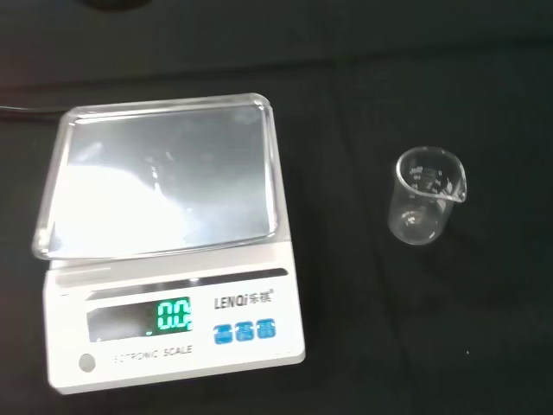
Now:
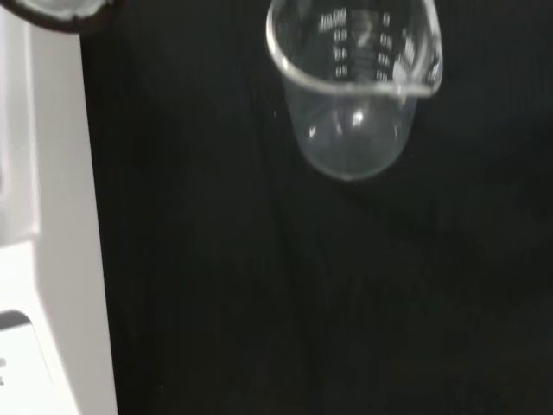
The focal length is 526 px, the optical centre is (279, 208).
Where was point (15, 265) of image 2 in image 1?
[283, 249]
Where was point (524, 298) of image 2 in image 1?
[497, 306]
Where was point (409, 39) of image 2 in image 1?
[449, 182]
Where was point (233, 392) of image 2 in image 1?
[356, 333]
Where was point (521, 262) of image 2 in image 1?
[496, 290]
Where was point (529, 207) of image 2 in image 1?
[500, 267]
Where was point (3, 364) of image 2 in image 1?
[272, 292]
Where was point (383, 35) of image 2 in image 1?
[436, 179]
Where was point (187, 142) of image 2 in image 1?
[331, 218]
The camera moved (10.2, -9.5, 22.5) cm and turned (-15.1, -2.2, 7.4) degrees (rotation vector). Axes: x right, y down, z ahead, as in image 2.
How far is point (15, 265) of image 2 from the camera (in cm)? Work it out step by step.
Match in image 1: (283, 249)
Lens distortion: small
Corrected for the turn = (283, 249) rotated by (15.1, 2.2, -7.4) degrees = (300, 107)
Parallax in x = 300 − 15 = 285 px
Pixels from centre = 300 − 279 = 21 px
Depth = (focal length × move right − pixels from centre × move ahead) / parallax = (526 × 10.2 − 21 × 22.5) / 285 = (5365.2 − 472.5) / 285 = 4892.7 / 285 = 17.2 cm
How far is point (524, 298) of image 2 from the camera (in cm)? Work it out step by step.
Match in image 1: (497, 306)
Lens distortion: small
Corrected for the turn = (497, 306) rotated by (15.1, 2.2, -7.4) degrees = (521, 137)
Parallax in y = 137 − 298 = -161 px
Pixels from centre = 137 − 208 = -71 px
Depth = (focal length × move down − pixels from centre × move ahead) / parallax = (526 × (-9.5) − (-71) × 22.5) / (-161) = (-4997 − (-1597.5)) / (-161) = -3399.5 / (-161) = 21.1 cm
